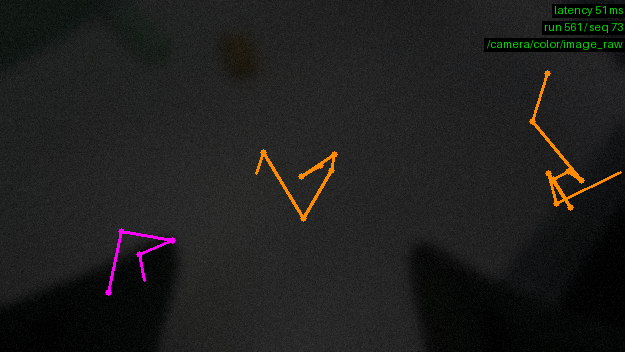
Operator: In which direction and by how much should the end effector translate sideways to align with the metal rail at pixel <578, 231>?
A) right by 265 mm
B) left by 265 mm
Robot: A
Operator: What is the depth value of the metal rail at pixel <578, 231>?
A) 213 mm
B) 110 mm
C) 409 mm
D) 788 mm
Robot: C
